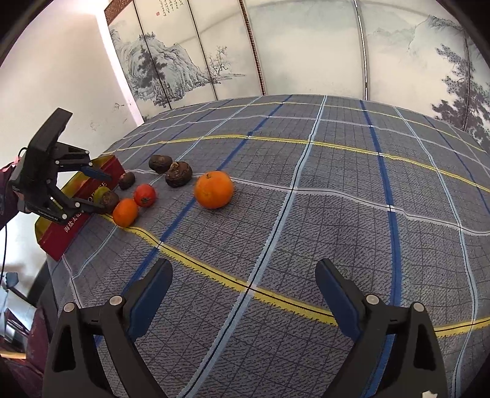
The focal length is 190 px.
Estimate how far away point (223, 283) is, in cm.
13.4
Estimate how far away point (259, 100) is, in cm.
48.9
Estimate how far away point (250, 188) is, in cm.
20.4
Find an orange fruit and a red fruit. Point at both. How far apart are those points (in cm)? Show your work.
Orange fruit: pixel (213, 189), depth ≈ 17.7 cm
Red fruit: pixel (145, 194), depth ≈ 21.4 cm
Gap in the image plane ≈ 9.4 cm
Depth gap = 21.4 − 17.7 = 3.7 cm
Distance = √(gap in the image plane² + depth gap²) = √(9.4² + 3.7²) = 10.1 cm
